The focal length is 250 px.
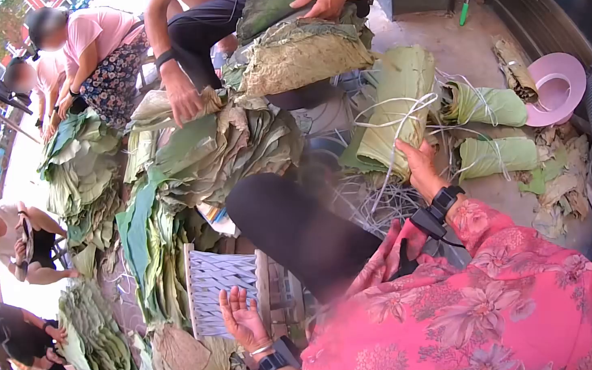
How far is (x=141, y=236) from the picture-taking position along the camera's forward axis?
2.229 ft

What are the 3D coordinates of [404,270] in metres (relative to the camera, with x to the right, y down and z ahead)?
(0.169, 0.141, 0.355)

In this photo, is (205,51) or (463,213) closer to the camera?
(463,213)

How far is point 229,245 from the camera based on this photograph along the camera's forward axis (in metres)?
0.796

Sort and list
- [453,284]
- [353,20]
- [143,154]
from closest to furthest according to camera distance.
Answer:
[453,284] < [353,20] < [143,154]

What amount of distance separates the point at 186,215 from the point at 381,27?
1006 mm

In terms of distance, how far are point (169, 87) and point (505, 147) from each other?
3.054 feet

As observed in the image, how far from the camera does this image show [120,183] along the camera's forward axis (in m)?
1.015

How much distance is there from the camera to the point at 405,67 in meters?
0.459

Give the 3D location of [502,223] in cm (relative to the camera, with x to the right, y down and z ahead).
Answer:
(31.3, 7.0, 28.2)

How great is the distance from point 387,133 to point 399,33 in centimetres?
58.8

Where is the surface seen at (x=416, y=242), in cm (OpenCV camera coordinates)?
(21.2, 10.8, 40.1)

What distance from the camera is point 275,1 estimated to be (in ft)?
1.527

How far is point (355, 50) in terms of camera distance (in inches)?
15.85

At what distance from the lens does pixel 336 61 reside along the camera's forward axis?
40.1cm

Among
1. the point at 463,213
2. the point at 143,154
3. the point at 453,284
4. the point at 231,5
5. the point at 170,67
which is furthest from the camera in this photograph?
the point at 143,154

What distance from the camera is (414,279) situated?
0.977 ft

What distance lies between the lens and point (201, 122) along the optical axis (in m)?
0.697

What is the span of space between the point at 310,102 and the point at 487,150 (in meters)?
0.619

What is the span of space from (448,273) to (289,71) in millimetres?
427

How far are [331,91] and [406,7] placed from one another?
1.522ft

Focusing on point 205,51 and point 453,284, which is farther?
point 205,51
